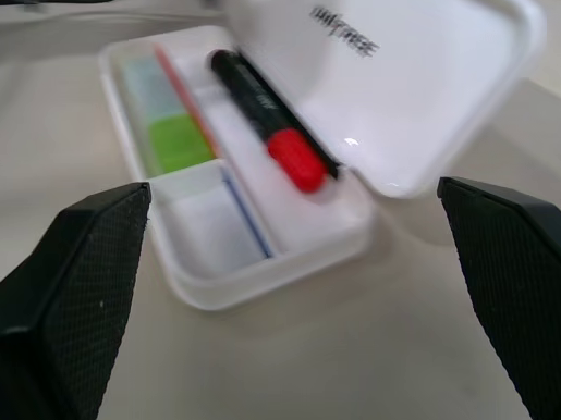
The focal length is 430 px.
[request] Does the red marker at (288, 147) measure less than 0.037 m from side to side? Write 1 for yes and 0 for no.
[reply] 1
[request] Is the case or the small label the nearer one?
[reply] The case.
